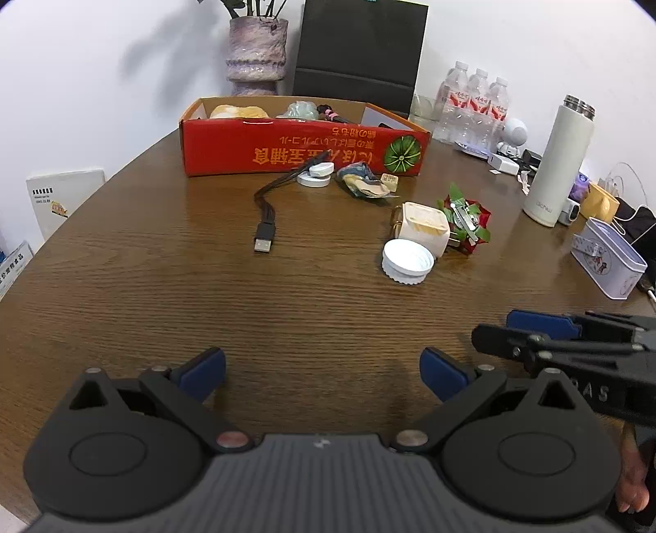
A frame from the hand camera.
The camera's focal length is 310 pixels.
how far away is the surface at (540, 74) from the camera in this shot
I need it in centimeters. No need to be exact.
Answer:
56 cm
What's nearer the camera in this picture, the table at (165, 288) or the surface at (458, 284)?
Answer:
the table at (165, 288)
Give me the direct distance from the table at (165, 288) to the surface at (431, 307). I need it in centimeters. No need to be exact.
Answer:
19 cm
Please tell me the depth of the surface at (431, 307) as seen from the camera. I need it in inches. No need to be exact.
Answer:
8 in
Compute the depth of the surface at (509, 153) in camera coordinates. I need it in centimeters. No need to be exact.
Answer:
68 cm
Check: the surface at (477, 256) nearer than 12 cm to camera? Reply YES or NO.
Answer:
NO
